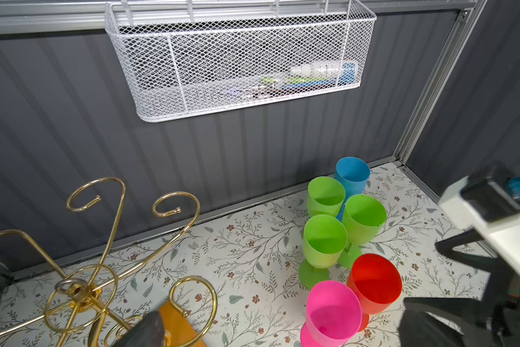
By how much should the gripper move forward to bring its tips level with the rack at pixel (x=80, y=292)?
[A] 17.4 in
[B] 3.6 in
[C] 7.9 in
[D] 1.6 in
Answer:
[B] 3.6 in
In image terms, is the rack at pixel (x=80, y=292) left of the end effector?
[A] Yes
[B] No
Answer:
[A] Yes
